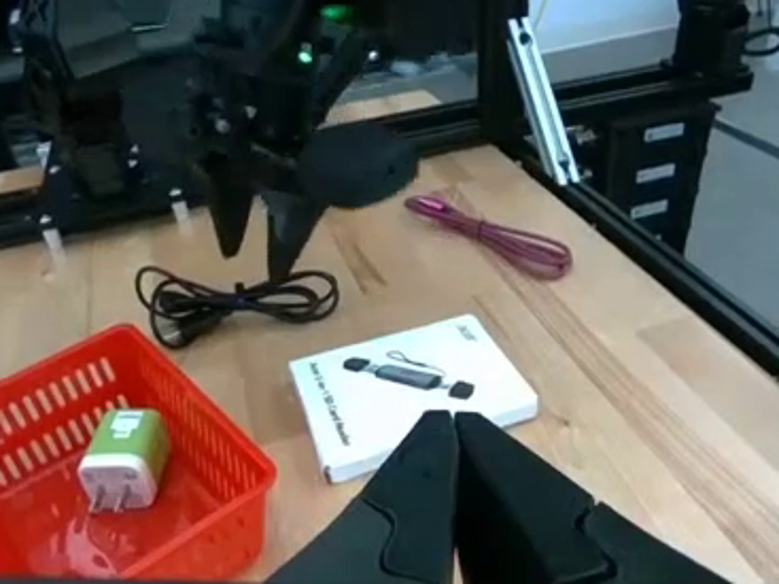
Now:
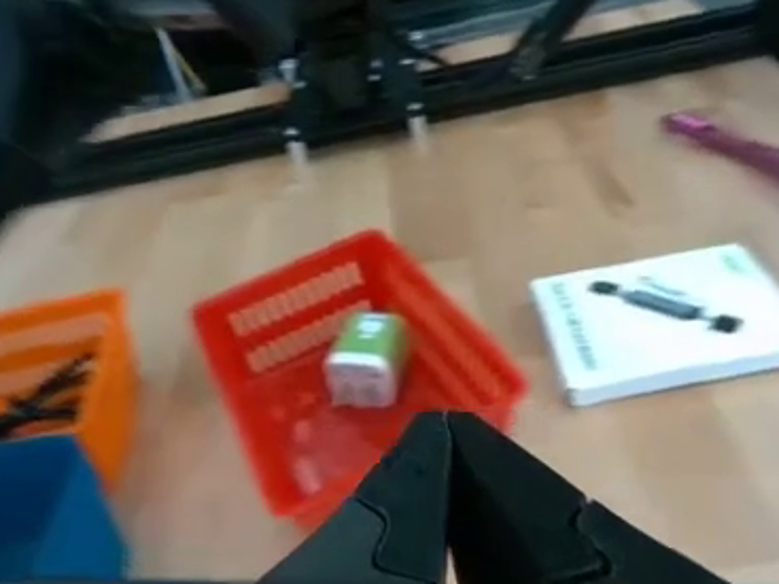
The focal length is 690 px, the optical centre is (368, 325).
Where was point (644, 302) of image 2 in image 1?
[392, 375]
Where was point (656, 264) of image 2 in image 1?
[403, 338]
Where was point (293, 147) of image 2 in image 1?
[48, 235]
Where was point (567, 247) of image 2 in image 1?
[324, 327]
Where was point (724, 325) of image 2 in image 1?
[460, 392]
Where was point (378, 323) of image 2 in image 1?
[134, 420]
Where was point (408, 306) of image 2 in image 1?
[162, 401]
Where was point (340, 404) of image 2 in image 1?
[96, 510]
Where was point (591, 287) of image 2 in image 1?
[344, 365]
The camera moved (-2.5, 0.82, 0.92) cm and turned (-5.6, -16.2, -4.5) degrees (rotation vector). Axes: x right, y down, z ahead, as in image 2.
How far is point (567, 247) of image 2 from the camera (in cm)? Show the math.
Match in image 1: (324, 327)
Lens distortion: small
Corrected for the turn = (324, 327) rotated by (5.6, 16.2, 4.5) degrees = (525, 263)
Parallax in x = 525 - 567 = -42 px
Pixels from centre = 525 - 368 = 157 px
Depth = (focal length * move right - pixels from centre * move ahead) / parallax = (690 * (-2.5) - 157 * 0.92) / (-42) = (-1725 - 144.44) / (-42) = -1869.44 / (-42) = 44.5 cm
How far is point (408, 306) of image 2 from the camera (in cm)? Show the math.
Match in image 1: (162, 401)
Lens distortion: small
Corrected for the turn = (162, 401) rotated by (5.6, 16.2, 4.5) degrees = (361, 323)
Parallax in x = 361 - 408 = -47 px
Pixels from centre = 361 - 368 = -7 px
Depth = (focal length * move right - pixels from centre * move ahead) / parallax = (690 * (-2.5) - (-7) * 0.92) / (-47) = (-1725 - (-6.44)) / (-47) = -1718.56 / (-47) = 36.6 cm
